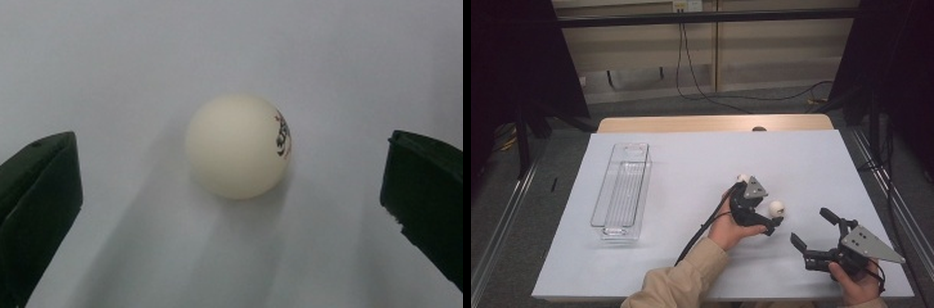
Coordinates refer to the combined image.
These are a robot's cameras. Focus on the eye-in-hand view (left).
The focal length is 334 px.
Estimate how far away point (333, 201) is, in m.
0.139
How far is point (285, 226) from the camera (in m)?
0.130
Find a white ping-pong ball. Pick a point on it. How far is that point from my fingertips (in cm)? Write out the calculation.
Where the fingertips would meet: pixel (224, 146), depth: about 11.4 cm
White ping-pong ball: pixel (238, 146), depth: about 11.0 cm
Forward = object depth - fingertip depth = 11.0 - 11.4 = -0.4 cm
Right of the fingertips: about 0.4 cm
Down from the fingertips: about 0.0 cm
Total distance = sqrt(forward^2 + right^2 + down^2) = sqrt((-0.4)^2 + 0.4^2 + 0.0^2) = 0.6 cm
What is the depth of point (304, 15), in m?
0.224
